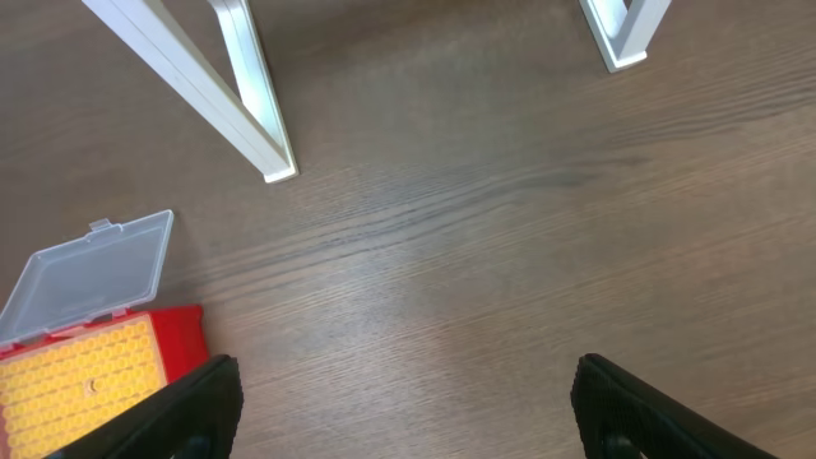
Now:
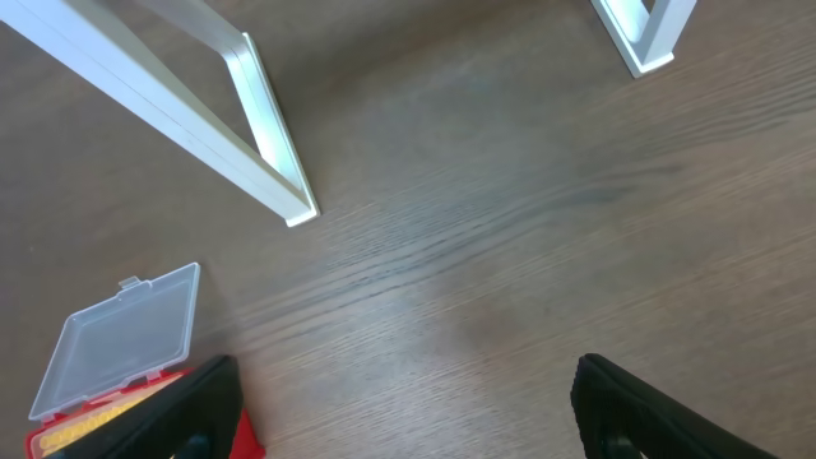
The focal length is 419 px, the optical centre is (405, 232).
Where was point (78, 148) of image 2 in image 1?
[56, 86]
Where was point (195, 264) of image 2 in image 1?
[169, 212]
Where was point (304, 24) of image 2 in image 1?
out of view
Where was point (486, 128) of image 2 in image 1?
[466, 105]
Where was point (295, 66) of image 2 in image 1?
[286, 27]
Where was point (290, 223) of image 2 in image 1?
[268, 179]
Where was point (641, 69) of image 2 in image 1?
[616, 64]
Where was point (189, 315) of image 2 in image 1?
[159, 260]
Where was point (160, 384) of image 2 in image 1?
[125, 322]
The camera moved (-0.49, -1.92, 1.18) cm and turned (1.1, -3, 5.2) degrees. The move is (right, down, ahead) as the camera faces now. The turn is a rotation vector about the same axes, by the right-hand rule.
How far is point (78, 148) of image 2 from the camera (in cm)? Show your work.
Match in image 1: (56, 86)
Lens distortion: small
Corrected for the turn = (56, 86) rotated by (-1.1, 3, -5.2) degrees = (83, 130)
Parallax in y = 130 - 148 = -18 px
Pixels from centre = 130 - 232 = -102 px
Depth = (focal length * move down - pixels from centre * move ahead) / parallax = (419 * (-1.92) - (-102) * 1.18) / (-18) = (-804.48 - (-120.36)) / (-18) = -684.12 / (-18) = 38.0 cm
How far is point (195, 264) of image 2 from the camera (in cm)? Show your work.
Match in image 1: (169, 212)
Lens distortion: small
Corrected for the turn = (169, 212) rotated by (-1.1, 3, -5.2) degrees = (197, 240)
Parallax in y = 240 - 264 = -24 px
Pixels from centre = 240 - 232 = 8 px
Depth = (focal length * move down - pixels from centre * move ahead) / parallax = (419 * (-1.92) - 8 * 1.18) / (-24) = (-804.48 - 9.44) / (-24) = -813.92 / (-24) = 33.9 cm
